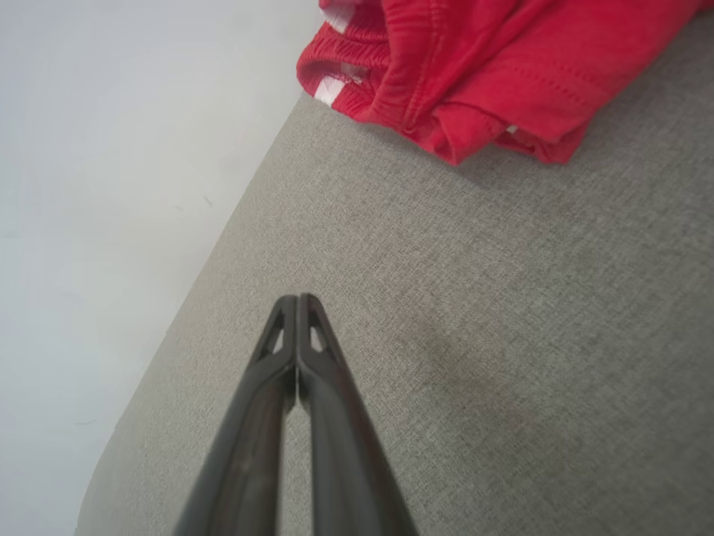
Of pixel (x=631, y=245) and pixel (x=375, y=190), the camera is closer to pixel (x=631, y=245).
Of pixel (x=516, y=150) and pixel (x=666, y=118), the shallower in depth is pixel (x=666, y=118).
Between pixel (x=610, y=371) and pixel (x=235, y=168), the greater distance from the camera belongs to pixel (x=235, y=168).
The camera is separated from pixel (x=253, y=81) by 455 millimetres.
